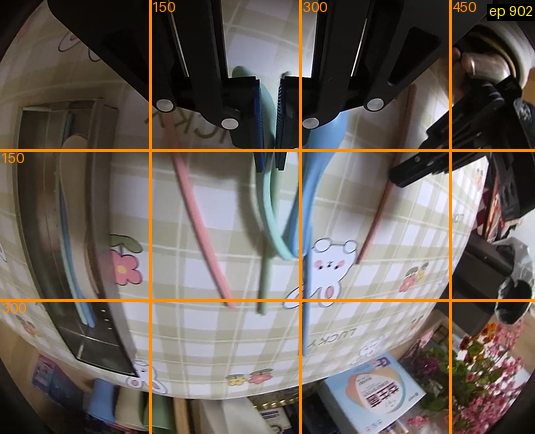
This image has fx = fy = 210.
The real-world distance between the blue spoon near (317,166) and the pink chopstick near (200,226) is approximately 10 centimeters.
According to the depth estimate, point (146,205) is 14 centimeters from the camera.
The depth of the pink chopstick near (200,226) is 16 centimeters.
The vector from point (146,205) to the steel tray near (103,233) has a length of 4 centimeters.
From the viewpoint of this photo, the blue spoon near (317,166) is 16 centimeters away.
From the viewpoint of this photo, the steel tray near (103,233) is 12 centimeters away.
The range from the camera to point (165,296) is 17 centimeters.
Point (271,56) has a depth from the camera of 13 centimeters.
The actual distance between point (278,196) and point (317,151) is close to 5 centimeters.
